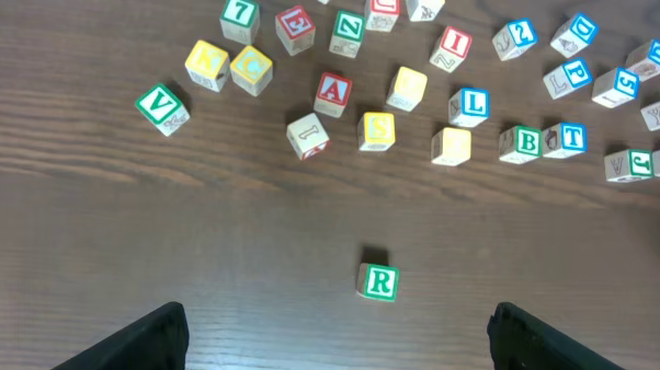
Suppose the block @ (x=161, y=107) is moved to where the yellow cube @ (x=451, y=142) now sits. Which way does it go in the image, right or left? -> Right.
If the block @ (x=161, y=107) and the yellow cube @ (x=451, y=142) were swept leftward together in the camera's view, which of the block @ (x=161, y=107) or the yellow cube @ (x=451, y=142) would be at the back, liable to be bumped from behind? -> The yellow cube.
